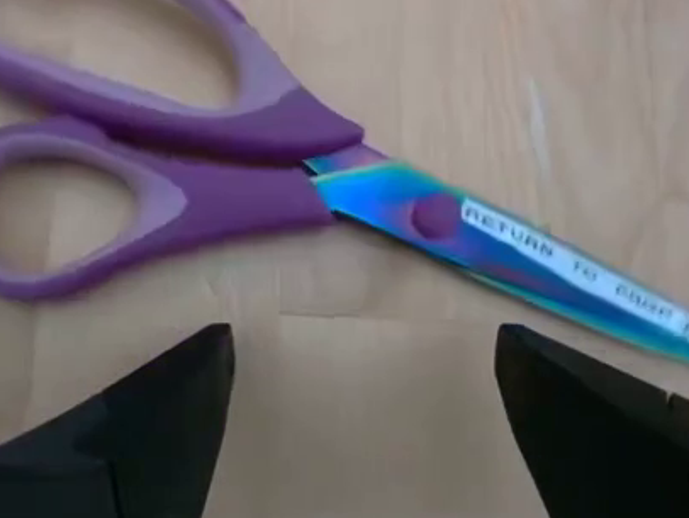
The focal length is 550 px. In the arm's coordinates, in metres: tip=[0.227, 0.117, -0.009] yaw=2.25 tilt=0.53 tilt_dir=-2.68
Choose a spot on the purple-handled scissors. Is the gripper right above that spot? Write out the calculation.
Purple-handled scissors: at (207, 202)
Going straight down, the gripper lands at: (355, 343)
Offset right in the image ≈ -0.031 m
Offset up in the image ≈ 0.027 m
Image right, in the arm's axes = (cos(yaw), sin(yaw)) = (cos(2.25), sin(2.25)) = (-0.628, 0.778)
Image up, in the arm's axes = (-sin(yaw), cos(yaw)) = (-0.778, -0.628)
Move = offset right * image right + offset up * image up = -0.031 * (-0.628, 0.778) + 0.027 * (-0.778, -0.628) = (-0.002, -0.041) m
Goal = tip + move = (0.227, 0.117) + (-0.002, -0.041) = (0.225, 0.076) m
Distance to move = sqrt((-0.002)^2 + (-0.041)^2) = 0.041 m
Lined up (within 0.02 m)? 0.041 >= 0.02, so no
